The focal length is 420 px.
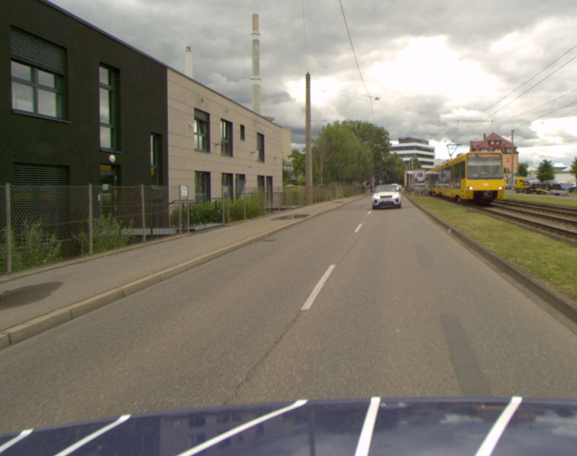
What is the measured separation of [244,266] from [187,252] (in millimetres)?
2504

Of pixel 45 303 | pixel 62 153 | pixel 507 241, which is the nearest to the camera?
pixel 45 303

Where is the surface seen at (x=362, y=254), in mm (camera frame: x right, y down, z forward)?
(1881, 641, 10181)

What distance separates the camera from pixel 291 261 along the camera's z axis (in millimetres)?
10021

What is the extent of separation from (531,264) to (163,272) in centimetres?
715

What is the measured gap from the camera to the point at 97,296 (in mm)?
7527

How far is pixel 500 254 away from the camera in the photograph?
8067 mm

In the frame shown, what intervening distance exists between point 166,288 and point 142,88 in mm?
13046

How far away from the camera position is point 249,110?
31.7m

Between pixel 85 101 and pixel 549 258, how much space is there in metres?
15.4

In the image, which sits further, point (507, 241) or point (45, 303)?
point (507, 241)

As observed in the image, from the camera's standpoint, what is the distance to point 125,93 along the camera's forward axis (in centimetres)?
1834

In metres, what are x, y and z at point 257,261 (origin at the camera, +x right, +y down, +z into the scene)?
(-0.60, 0.77, 10.53)

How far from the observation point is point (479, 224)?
47.6ft

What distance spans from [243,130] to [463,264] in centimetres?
2541

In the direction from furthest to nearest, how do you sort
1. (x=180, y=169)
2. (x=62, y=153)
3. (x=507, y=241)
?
(x=180, y=169) → (x=62, y=153) → (x=507, y=241)

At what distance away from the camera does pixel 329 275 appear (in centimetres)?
811

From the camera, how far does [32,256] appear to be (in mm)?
10125

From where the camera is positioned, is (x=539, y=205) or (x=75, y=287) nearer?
(x=75, y=287)

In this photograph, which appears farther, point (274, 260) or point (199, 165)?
point (199, 165)

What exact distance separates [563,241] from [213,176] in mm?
19937

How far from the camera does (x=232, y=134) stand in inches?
1139

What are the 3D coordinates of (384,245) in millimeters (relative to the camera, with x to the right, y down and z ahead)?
(2722, 489, 11358)
